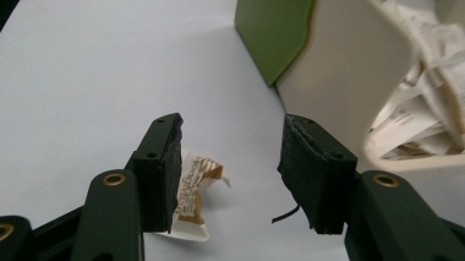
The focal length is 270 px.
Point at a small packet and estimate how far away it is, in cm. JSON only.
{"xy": [202, 170], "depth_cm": 16.0}
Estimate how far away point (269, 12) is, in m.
0.231
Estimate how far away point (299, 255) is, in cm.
15.8
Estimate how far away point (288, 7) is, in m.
0.203
